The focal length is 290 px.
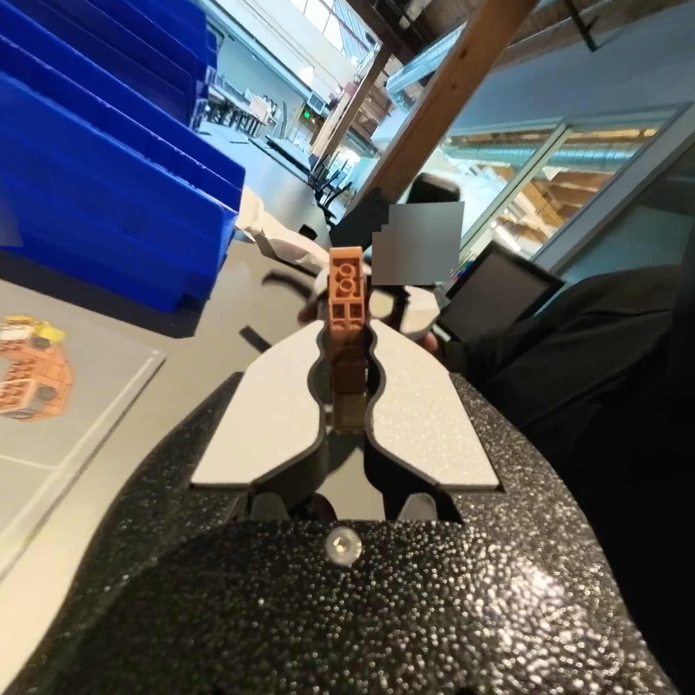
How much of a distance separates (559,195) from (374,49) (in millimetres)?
3985

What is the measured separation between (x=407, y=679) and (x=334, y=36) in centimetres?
713.3

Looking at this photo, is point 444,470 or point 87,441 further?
point 87,441

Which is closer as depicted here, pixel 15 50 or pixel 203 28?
pixel 15 50

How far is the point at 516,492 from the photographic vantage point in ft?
0.20

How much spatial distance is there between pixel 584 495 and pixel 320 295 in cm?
24.1

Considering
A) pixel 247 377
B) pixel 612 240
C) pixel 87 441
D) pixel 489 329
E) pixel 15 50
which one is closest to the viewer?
pixel 247 377

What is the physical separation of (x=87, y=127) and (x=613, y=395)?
0.41m

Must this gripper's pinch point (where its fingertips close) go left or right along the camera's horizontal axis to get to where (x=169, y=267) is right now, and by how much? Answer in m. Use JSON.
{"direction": "left", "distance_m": 0.129}

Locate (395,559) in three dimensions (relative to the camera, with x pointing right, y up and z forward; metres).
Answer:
(0.008, -0.035, 0.047)

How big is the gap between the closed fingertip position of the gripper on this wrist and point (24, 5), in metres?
0.62

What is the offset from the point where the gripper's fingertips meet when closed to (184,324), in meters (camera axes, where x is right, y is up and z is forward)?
(-0.134, 0.008, 0.099)

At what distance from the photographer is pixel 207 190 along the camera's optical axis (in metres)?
0.35

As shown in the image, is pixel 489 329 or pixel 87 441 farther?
pixel 489 329

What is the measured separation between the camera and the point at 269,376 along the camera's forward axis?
92mm

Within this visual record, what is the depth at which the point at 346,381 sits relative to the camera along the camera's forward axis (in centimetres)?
13.7

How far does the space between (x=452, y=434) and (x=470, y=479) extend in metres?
0.01

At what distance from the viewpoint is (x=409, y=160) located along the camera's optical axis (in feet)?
4.89

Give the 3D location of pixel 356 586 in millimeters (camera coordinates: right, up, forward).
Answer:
(1, -37, 45)

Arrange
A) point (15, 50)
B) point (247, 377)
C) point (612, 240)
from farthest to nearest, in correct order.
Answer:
point (612, 240)
point (15, 50)
point (247, 377)

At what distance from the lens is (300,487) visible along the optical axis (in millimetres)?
72

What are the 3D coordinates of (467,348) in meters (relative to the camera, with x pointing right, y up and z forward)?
(0.187, -0.001, 0.453)

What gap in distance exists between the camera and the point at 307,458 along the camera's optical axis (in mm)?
68

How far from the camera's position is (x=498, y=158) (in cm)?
363.9

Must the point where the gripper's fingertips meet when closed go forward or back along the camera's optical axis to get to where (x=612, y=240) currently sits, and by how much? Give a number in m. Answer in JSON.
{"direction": "forward", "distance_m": 1.709}

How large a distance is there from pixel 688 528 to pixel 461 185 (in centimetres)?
446.6

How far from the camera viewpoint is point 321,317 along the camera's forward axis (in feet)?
0.71
